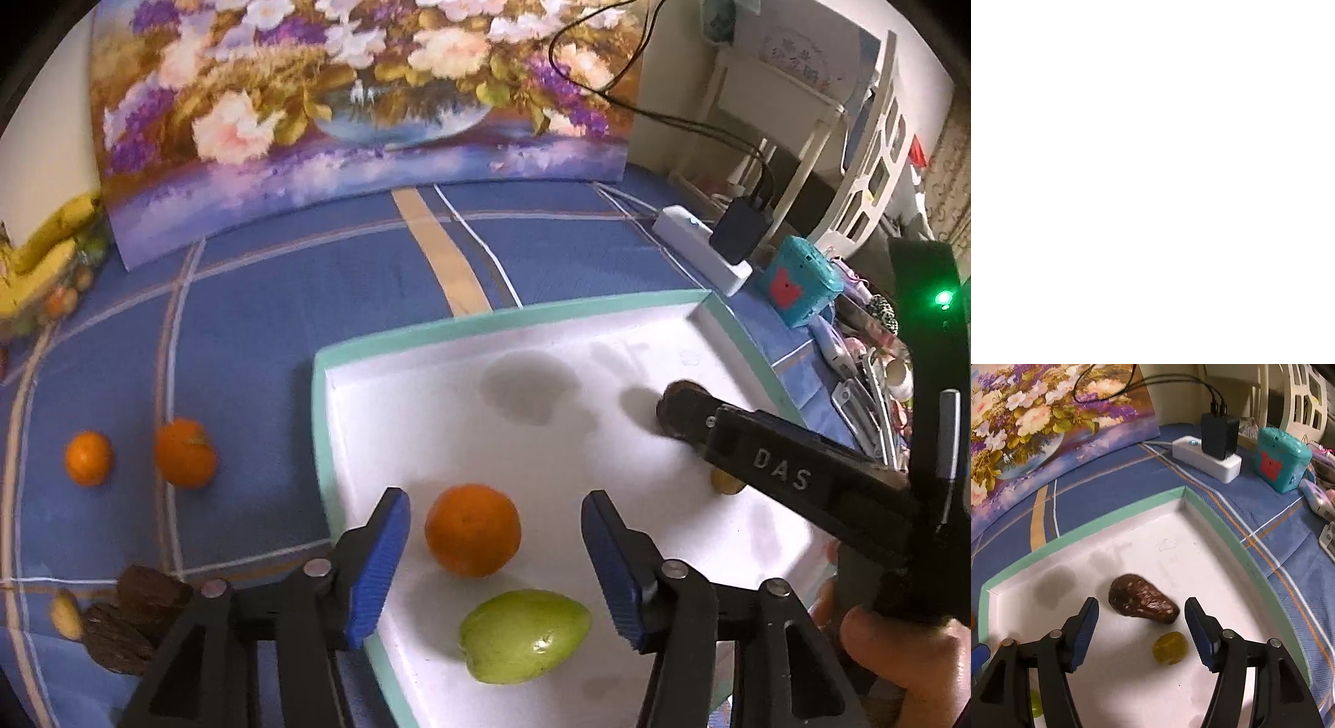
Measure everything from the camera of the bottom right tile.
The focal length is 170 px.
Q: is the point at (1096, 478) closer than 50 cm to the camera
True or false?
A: True
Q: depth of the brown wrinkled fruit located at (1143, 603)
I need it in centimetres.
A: 11.6
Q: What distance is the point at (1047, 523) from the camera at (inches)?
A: 8.3
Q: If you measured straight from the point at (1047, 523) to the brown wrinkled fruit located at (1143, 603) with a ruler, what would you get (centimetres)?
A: 18.6
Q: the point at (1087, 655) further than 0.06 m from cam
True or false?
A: True
